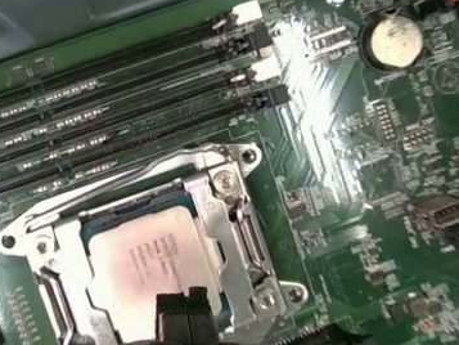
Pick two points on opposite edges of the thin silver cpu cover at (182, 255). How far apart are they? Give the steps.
Physical size: about 8.2 cm
Edges: (42, 294), (261, 234)
Size in pixels = sqrt((261 - 42)^2 + (294 - 234)^2) = 227 px
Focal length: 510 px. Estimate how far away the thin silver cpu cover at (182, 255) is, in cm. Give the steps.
Depth = focal length * physical size / size in pixels = 510 * 8.2 / 227 = 18.4 cm
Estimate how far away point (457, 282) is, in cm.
19.8
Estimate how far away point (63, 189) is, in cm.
18.7
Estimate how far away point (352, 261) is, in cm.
19.5
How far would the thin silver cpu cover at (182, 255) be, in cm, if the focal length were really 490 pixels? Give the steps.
Depth = focal length * physical size / size in pixels = 490 * 8.2 / 227 = 17.7 cm
